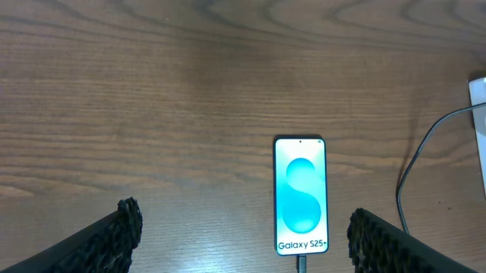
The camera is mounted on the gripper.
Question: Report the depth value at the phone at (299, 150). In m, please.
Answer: about 0.342 m

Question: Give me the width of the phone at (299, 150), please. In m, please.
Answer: about 0.075 m

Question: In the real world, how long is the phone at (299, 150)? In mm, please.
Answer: about 161 mm

